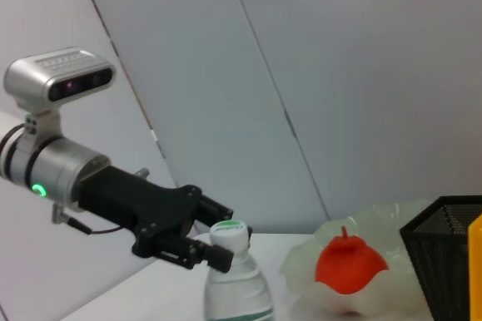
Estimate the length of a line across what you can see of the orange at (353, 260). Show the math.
Actual span ~ 6.2 cm
Edges: (331, 288), (367, 245)
Apparent span = sqrt((367 - 331)**2 + (288 - 245)**2) = 56 px
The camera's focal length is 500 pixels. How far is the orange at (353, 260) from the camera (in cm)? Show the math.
Depth = focal length * actual span / apparent span = 500 * 6.2 / 56 = 55.4 cm
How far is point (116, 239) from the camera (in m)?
1.030
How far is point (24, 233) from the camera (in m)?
0.923
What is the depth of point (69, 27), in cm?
101.4
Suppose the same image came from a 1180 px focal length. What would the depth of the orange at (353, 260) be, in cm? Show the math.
Depth = focal length * actual span / apparent span = 1180 * 6.2 / 56 = 130.6 cm
